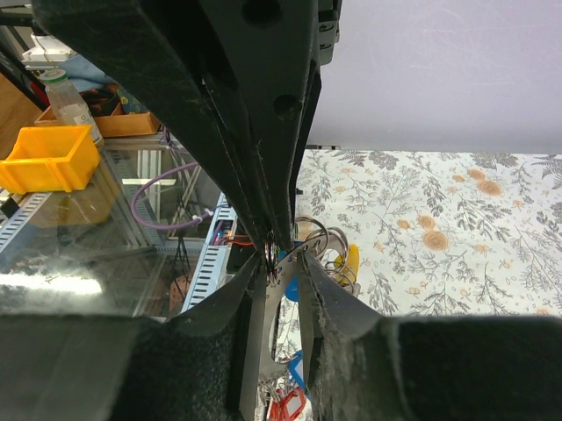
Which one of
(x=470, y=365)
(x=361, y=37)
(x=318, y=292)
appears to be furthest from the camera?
(x=361, y=37)

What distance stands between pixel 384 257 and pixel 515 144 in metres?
0.479

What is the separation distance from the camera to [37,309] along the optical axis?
1.574 feet

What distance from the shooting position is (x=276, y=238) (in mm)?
146

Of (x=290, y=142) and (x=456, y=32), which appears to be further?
(x=456, y=32)

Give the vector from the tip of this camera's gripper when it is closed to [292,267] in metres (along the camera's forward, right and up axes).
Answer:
(0.011, 0.005, -0.006)

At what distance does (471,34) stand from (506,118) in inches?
8.10

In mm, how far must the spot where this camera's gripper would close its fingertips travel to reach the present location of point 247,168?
48

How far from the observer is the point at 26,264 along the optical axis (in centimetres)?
53.8

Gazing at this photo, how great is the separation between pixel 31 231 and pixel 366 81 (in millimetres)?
682

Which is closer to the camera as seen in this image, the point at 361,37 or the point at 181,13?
the point at 181,13

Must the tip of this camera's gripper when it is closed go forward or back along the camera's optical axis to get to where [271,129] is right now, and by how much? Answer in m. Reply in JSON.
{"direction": "back", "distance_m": 0.048}

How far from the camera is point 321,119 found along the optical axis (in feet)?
2.488

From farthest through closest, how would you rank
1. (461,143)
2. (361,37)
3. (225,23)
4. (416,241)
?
(461,143)
(361,37)
(416,241)
(225,23)

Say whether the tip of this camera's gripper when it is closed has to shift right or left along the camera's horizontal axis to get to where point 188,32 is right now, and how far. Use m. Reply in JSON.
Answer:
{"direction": "left", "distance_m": 0.020}

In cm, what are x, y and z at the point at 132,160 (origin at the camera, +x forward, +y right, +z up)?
(73.3, -32.5, 11.7)

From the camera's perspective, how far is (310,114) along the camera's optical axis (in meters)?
0.150

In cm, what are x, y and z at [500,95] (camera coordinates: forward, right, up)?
(68.0, 43.2, 23.9)

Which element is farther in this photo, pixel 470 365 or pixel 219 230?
pixel 219 230

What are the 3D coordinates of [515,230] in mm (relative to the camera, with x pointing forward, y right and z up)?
(546, 371, -25)

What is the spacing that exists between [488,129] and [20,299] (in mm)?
911

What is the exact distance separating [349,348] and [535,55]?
31.41 inches

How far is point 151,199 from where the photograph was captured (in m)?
0.642

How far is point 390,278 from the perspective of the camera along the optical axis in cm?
49.3

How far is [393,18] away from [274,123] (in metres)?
0.632

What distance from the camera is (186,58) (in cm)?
7.8

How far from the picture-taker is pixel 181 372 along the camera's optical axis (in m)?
0.038
